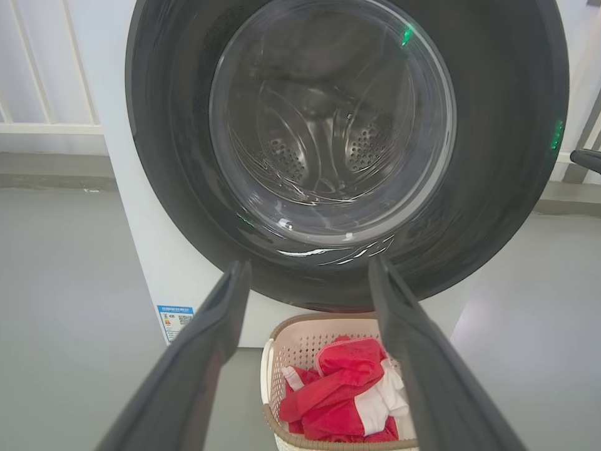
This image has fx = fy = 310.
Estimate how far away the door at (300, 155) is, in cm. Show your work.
Real size ≈ 47.5 cm
Opposite edges: (136, 155), (558, 155)
Size in the image = 558 - 136 = 422 px
Depth = focal length × real size / size in the image = 310 × 47.5 / 422 = 34.9 cm
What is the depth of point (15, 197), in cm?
109.2
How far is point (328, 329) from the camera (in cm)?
54.9
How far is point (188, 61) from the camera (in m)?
0.330
